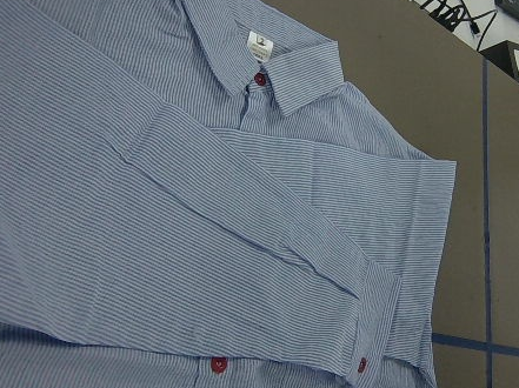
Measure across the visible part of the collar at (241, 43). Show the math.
Physical size ~ 15.3 cm
Edge pixels: (183, 8), (324, 93)
Size in pixels = sqrt((324 - 183)**2 + (93 - 8)**2) = 165 px
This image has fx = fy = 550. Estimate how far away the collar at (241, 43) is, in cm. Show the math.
Distance = focal length * physical size / size in pixels = 550 * 15.3 / 165 = 51.0 cm
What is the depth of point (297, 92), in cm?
50.9
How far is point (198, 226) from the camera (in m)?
0.41
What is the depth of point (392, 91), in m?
0.63
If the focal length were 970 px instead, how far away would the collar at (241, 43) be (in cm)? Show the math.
Distance = focal length * physical size / size in pixels = 970 * 15.3 / 165 = 89.9 cm
